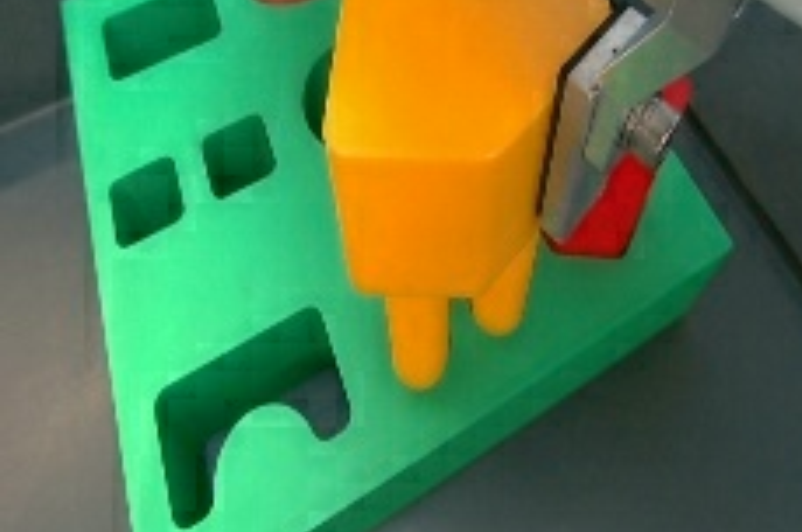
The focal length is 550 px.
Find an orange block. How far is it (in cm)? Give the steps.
Pixel: (457, 33)
Edges: (326, 123), (540, 162)
Span in pixels = sqrt((540 - 326)^2 + (162 - 123)^2) = 218 px
Actual span: about 4.8 cm
Distance = focal length * actual span / span in pixels = 550 * 4.8 / 218 = 12.1 cm
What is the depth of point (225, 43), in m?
0.258
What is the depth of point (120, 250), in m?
0.213
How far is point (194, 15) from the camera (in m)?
0.287
